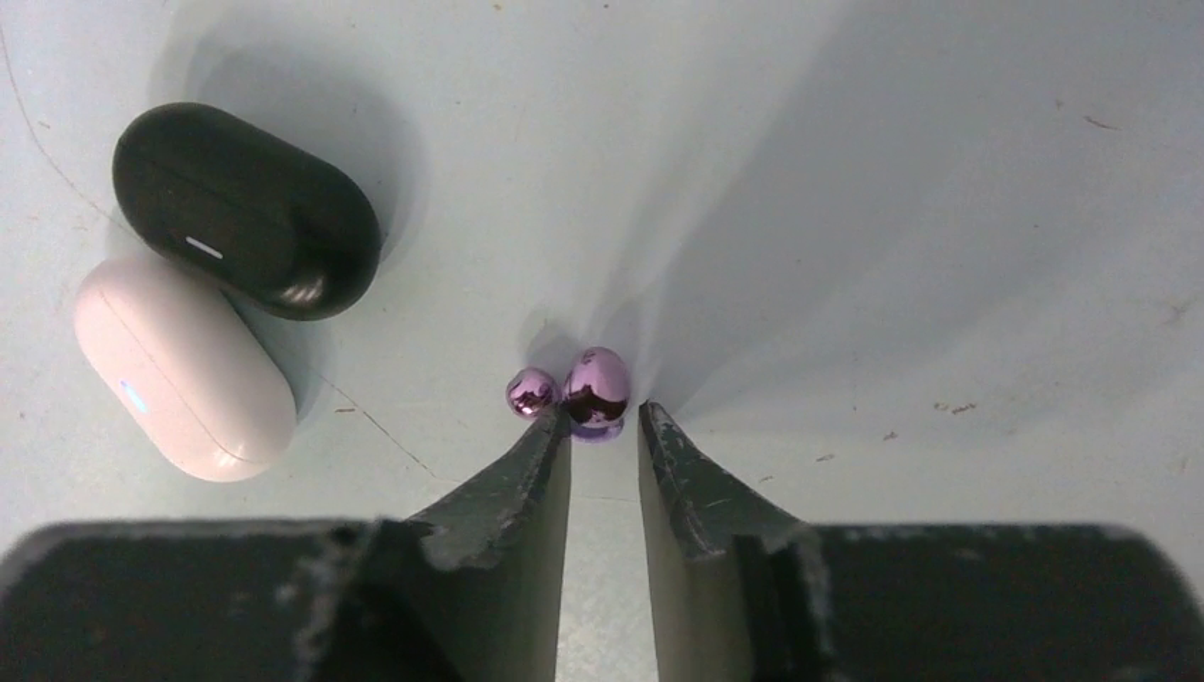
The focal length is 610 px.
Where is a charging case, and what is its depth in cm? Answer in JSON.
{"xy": [173, 351], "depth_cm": 15.0}
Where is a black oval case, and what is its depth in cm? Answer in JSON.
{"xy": [236, 202], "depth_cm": 13.4}
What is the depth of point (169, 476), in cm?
19.4
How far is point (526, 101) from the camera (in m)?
0.14
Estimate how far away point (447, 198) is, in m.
0.15
